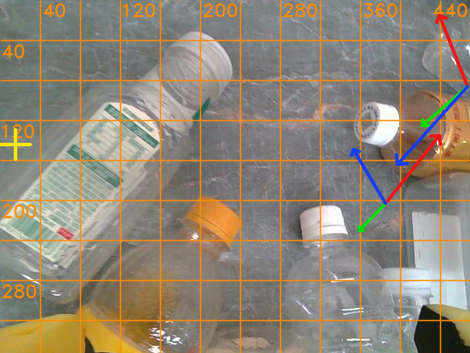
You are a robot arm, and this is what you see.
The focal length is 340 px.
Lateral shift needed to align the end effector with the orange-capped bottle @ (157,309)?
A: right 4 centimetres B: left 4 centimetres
B
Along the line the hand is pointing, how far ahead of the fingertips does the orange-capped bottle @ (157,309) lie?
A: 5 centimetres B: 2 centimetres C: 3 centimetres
A
